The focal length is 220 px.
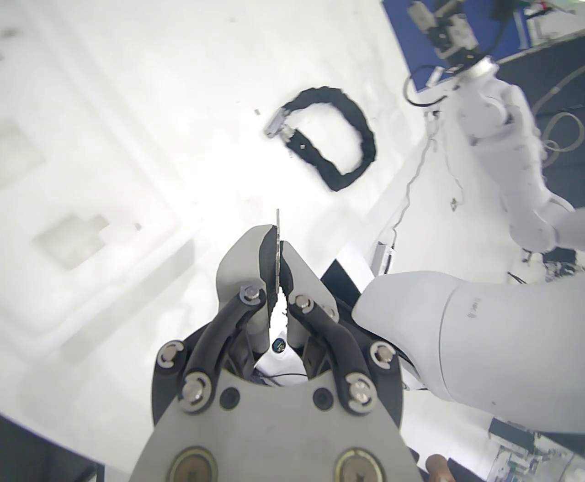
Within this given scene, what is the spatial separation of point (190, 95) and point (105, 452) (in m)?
0.459

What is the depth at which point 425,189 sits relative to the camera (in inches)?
76.26

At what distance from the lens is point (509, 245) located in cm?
338.1

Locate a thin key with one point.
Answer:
(278, 218)

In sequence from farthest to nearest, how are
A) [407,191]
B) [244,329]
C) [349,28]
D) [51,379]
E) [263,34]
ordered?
1. [407,191]
2. [349,28]
3. [263,34]
4. [51,379]
5. [244,329]

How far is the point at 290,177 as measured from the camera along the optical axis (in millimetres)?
369

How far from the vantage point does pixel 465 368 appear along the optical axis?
1.005 ft

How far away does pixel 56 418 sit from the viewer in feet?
0.680

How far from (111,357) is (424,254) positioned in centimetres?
227.9

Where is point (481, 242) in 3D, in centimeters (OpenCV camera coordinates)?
(266.2, -3.4, 274.8)

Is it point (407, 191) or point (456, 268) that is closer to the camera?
point (407, 191)

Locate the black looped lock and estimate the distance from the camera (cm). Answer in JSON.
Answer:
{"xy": [361, 133], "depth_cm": 45.2}

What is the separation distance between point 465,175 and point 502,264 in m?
1.963

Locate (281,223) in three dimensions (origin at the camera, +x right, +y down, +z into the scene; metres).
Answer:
(0.003, -0.035, 0.362)

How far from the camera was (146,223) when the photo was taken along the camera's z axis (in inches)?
9.69

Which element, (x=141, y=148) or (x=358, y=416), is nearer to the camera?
(x=358, y=416)

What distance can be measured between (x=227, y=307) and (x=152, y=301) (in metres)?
0.230

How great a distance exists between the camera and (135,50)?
0.246m

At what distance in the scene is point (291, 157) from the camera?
1.215ft
